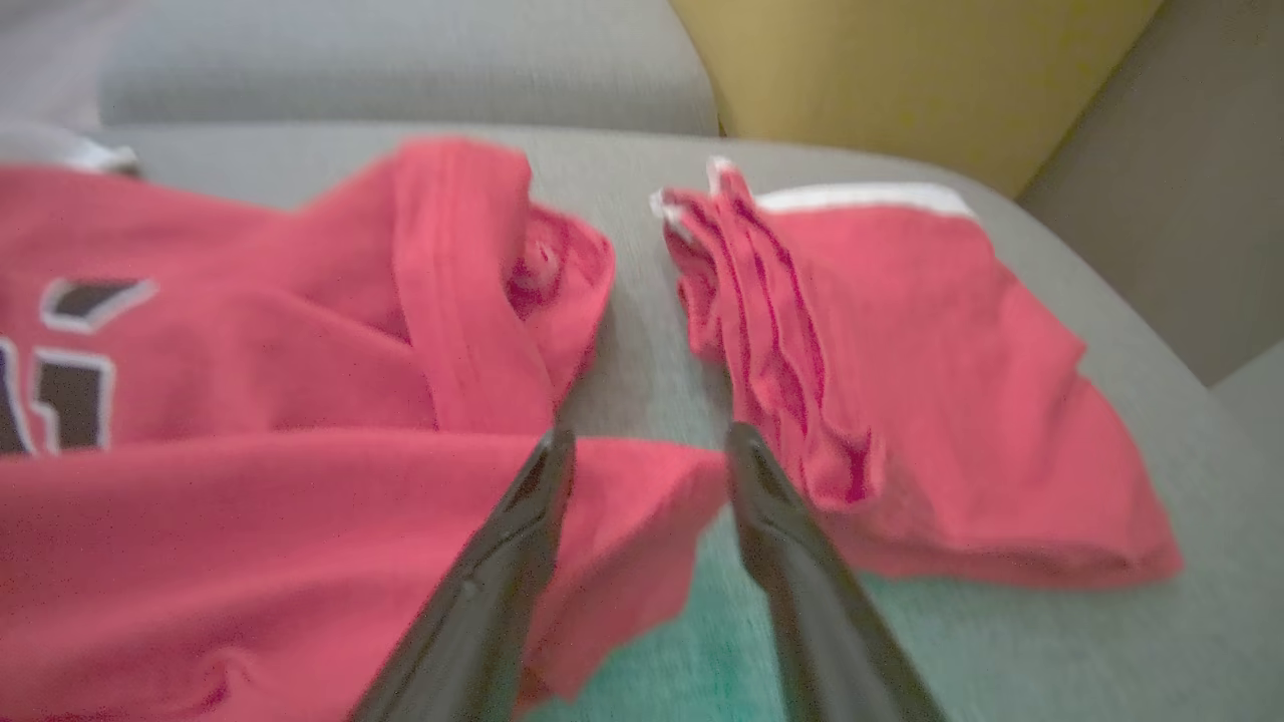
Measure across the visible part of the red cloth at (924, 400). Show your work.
Physical size ≈ 16.8 cm
Edges: (766, 199), (1069, 586)
Size in the image = √((1069 − 766)² + (586 − 199)²) = 492 px
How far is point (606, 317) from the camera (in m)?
0.185
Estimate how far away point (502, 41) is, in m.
0.418
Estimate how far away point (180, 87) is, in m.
0.373
